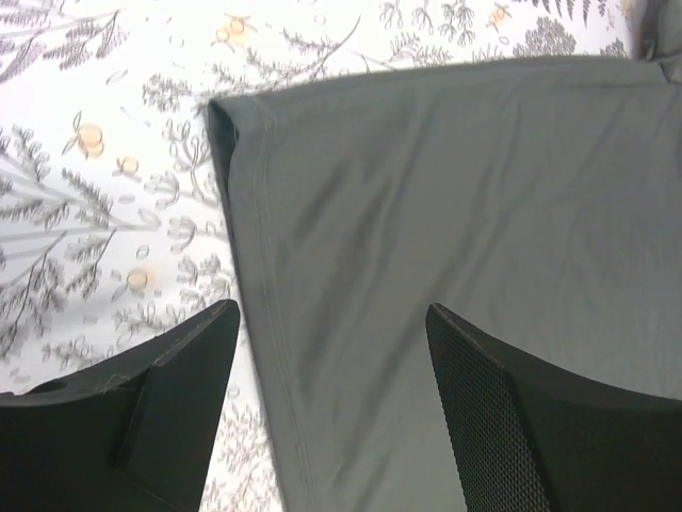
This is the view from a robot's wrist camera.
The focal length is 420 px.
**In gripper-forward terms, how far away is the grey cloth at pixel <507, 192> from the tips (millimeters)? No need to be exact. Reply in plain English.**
Measured along the approach axis, the fingertips are short of the grey cloth at pixel <507, 192> by 156 millimeters.

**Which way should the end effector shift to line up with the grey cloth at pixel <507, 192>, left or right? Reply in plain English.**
To bring the tool in line with the grey cloth at pixel <507, 192>, nudge it right.

